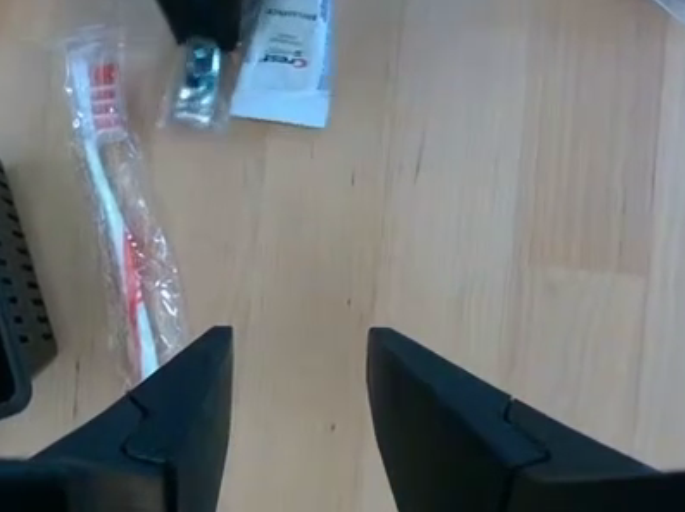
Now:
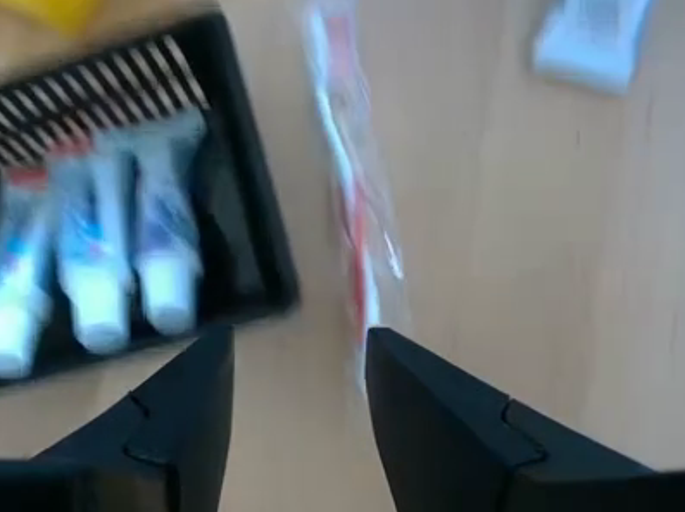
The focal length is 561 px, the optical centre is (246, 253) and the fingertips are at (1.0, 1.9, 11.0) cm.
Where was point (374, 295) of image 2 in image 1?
[151, 351]
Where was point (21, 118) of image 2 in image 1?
out of view
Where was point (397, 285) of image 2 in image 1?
[177, 334]
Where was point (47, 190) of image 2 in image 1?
out of view
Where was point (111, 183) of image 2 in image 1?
out of view
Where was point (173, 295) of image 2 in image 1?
out of view
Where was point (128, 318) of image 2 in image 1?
out of view
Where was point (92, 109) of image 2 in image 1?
out of view
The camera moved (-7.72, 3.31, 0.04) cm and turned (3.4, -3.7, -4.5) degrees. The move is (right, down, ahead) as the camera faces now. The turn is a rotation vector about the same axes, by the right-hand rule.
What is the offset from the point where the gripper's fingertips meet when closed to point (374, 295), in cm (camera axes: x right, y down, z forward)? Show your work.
Same point in image 1: (151, 351)
Lens distortion: small
Without the rotation = (151, 351) rotated by (-3.4, 3.7, 4.5) degrees = (178, 378)
Parallax in x = 178 - 374 = -196 px
Pixels from centre = 178 - 246 = -68 px
Depth = (focal length * move right - pixels from centre * move ahead) / parallax = (561 * (-7.72) - (-68) * 0.04) / (-196) = (-4330.92 - (-2.72)) / (-196) = -4328.2 / (-196) = 22.1 cm
Right of the camera = (x - centre x) * depth / focal length = (374 - 246) * 22.1 / 561 = 5.0 cm
Down from the camera = (y - centre y) * depth / focal length = (295 - 253) * 22.1 / 561 = 1.7 cm
Offset = (right, down, depth) - fingertips = (5.0, 1.7, 22.1) - (1.0, 1.9, 11.0) = (4.0, -0.2, 11.1) cm
Between the fingers? no
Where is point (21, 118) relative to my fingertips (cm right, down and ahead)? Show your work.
Same point in image 1: out of view, so can't triangulate
Depth ~ 22.4 cm
Right of the camera ~ -9.1 cm
Down from the camera ~ -5.5 cm
Offset = (right, down, depth) - fingertips = (-9.1, -5.5, 22.4) - (1.0, 1.9, 11.0) = (-10.1, -7.4, 11.4) cm
Between the fingers? no
